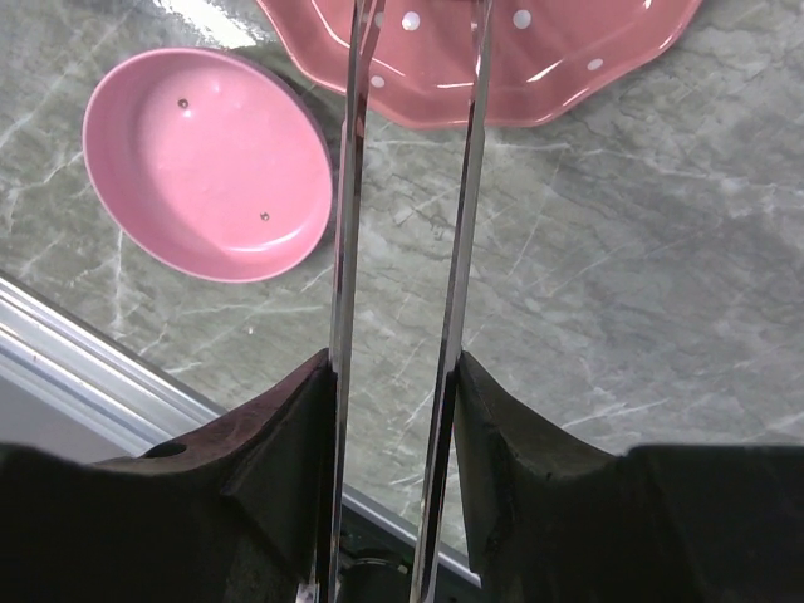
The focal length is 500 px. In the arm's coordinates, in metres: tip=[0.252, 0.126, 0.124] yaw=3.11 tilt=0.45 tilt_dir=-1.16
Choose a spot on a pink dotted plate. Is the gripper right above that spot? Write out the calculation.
Pink dotted plate: at (553, 63)
Spot straight below the gripper: (449, 233)
Error right in the picture ≈ 0.042 m
Error up in the picture ≈ 0.078 m
Picture right, in the arm's axes = (cos(yaw), sin(yaw)) = (cos(3.11), sin(3.11)) = (-1.000, 0.032)
Picture up, in the arm's axes = (-sin(yaw), cos(yaw)) = (-0.032, -1.000)
Move = error right × picture right + error up × picture up = 0.042 × (-1.000, 0.032) + 0.078 × (-0.032, -1.000) = (-0.044, -0.077) m
New position = tip + move = (0.252, 0.126) + (-0.044, -0.077) = (0.208, 0.049) m
Distance to move = √((-0.044)² + (-0.077)²) = 0.089 m
Lined up (within 0.02 m)? 0.089 ≥ 0.02, so no
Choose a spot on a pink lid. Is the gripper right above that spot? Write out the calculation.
Pink lid: at (207, 163)
Spot straight below the gripper: (449, 233)
Error right in the picture ≈ -0.119 m
Error up in the picture ≈ 0.033 m
Picture right, in the arm's axes = (cos(yaw), sin(yaw)) = (cos(3.11), sin(3.11)) = (-1.000, 0.032)
Picture up, in the arm's axes = (-sin(yaw), cos(yaw)) = (-0.032, -1.000)
Move = error right × picture right + error up × picture up = -0.119 × (-1.000, 0.032) + 0.033 × (-0.032, -1.000) = (0.118, -0.037) m
New position = tip + move = (0.252, 0.126) + (0.118, -0.037) = (0.370, 0.089) m
Distance to move = √(0.118² + (-0.037)²) = 0.124 m
Lined up (within 0.02 m)? 0.124 ≥ 0.02, so no
